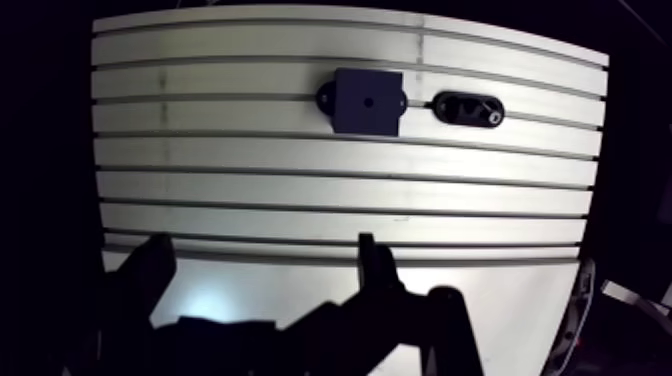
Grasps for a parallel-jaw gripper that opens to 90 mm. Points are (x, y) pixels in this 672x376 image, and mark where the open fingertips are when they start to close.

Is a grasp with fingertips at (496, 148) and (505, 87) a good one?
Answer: No

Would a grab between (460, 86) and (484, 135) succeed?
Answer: Yes

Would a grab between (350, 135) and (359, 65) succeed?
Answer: Yes

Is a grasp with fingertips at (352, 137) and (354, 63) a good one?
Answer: Yes

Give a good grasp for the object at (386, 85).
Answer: [[359, 137], [365, 64]]

